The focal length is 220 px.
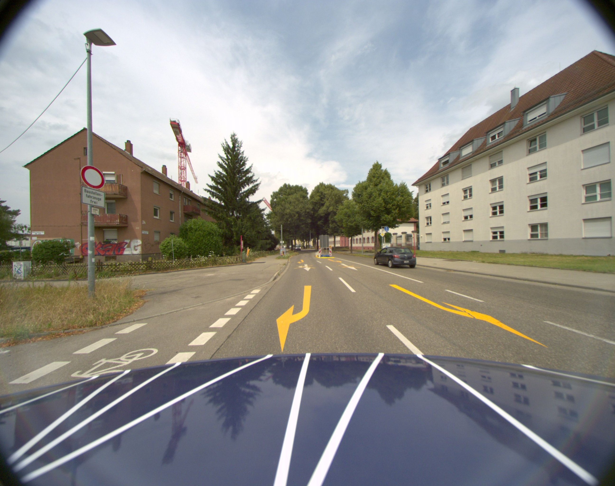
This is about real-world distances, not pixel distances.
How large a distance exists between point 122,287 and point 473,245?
33024 mm

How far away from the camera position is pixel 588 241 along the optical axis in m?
16.6

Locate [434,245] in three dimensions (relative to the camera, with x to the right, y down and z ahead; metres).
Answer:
(19.62, -0.08, 33.77)

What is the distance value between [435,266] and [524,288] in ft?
25.0

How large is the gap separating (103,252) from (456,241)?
40.9 m

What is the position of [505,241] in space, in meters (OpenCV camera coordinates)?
(20.84, -0.40, 22.85)

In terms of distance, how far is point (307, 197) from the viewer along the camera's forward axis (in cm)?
5558

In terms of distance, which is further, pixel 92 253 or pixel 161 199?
pixel 161 199

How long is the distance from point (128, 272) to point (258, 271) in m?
7.54

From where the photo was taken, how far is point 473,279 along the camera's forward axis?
10.3 metres

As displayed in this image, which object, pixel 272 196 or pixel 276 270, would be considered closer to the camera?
pixel 276 270

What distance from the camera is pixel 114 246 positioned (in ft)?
68.6

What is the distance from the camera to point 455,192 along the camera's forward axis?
29.3 meters

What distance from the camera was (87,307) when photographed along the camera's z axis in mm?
5251

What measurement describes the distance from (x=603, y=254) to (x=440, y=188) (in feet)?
61.5

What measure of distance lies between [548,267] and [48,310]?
2072cm

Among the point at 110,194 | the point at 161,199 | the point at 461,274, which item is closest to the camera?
the point at 461,274

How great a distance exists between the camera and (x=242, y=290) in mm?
8118

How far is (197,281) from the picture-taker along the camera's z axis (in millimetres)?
9949

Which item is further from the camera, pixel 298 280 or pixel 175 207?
pixel 175 207

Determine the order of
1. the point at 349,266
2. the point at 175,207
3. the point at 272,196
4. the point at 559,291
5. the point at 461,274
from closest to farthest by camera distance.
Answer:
1. the point at 559,291
2. the point at 461,274
3. the point at 349,266
4. the point at 175,207
5. the point at 272,196

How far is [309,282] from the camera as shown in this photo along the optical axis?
952cm

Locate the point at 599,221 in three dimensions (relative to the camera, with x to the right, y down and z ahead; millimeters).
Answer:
(21752, -1756, 16145)
